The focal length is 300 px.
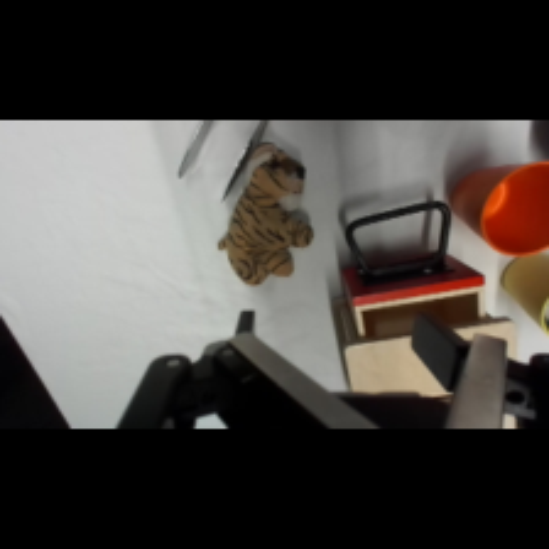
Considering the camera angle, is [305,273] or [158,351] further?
[158,351]

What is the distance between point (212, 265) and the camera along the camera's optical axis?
1.242 feet

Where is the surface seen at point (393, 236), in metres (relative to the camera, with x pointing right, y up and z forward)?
(0.138, 0.049, 0.346)

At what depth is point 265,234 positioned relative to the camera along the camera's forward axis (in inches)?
11.02

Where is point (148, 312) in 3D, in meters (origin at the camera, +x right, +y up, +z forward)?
(-0.177, -0.048, 0.412)

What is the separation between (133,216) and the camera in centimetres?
36.2

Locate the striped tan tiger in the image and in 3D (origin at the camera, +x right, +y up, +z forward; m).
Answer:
(263, 219), at (-0.012, 0.057, 0.286)

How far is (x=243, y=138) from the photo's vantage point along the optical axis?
31.9 cm

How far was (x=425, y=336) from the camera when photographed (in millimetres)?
137

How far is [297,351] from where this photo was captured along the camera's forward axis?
41.8 centimetres

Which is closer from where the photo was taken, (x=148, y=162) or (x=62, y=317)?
(x=148, y=162)

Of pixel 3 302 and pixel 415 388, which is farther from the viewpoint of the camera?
pixel 3 302

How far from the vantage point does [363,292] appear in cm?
28.9

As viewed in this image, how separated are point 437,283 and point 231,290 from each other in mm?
238

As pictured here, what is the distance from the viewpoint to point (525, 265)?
0.328 m

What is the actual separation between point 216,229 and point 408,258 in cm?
23.2

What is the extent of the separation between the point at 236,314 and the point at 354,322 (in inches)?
6.45

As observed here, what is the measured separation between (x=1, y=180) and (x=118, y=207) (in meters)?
0.144
